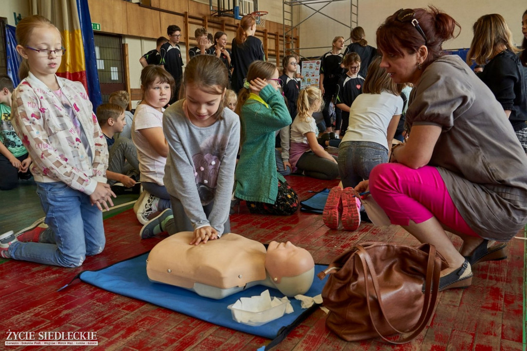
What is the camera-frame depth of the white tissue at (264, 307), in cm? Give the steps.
Edges: (232, 318), (287, 298)
Physical size across the view ~ 22.0 cm
Size in pixels = sqrt((287 - 232)**2 + (318 - 298)**2) = 59 px
Focal length ~ 430 px
Depth = focal length * physical size / size in pixels = 430 * 22.0 / 59 = 160.3 cm
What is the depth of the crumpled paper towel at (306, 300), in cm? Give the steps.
Edges: (295, 298), (322, 297)
Physical size across the view ~ 10.8 cm
Size in pixels = sqrt((322 - 295)**2 + (298 - 297)**2) = 27 px
Depth = focal length * physical size / size in pixels = 430 * 10.8 / 27 = 172.0 cm
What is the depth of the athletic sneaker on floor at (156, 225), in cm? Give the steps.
Edges: (140, 237), (173, 214)
Physical size across the view ~ 23.7 cm
Size in pixels = sqrt((173 - 140)**2 + (237 - 214)**2) = 40 px
Depth = focal length * physical size / size in pixels = 430 * 23.7 / 40 = 254.8 cm
